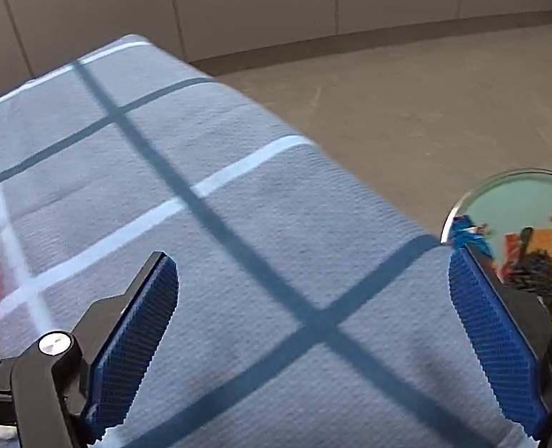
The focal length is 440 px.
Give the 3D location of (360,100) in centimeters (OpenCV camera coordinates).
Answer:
(21.6, -31.3, 108.2)

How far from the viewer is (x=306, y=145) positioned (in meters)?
0.267

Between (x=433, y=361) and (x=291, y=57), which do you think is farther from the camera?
(x=291, y=57)

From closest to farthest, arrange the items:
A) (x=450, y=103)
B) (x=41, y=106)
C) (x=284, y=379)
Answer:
(x=284, y=379), (x=41, y=106), (x=450, y=103)

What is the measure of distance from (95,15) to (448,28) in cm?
104.5

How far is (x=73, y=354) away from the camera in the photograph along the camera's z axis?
0.075 metres

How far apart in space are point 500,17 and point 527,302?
4.885 feet

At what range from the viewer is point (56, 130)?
29.3 cm

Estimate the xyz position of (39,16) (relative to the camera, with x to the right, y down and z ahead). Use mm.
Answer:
(-602, -481, 890)

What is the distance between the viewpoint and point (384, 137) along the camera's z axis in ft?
3.258

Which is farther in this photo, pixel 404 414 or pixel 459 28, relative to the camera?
pixel 459 28

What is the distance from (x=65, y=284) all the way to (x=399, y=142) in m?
0.889

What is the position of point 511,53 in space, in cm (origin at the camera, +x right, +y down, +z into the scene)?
(75.0, -51.9, 117.6)

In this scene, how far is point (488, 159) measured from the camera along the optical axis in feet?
3.013

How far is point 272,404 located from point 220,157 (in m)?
0.149

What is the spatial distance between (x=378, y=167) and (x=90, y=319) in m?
0.902

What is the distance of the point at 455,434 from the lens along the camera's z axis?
0.152 meters

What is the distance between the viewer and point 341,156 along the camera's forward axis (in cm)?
96.7

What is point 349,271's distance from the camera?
207mm

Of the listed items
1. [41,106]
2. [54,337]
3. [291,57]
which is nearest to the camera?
[54,337]

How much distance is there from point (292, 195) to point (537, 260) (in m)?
0.273

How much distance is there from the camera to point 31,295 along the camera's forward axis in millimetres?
209

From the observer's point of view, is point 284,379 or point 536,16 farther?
point 536,16
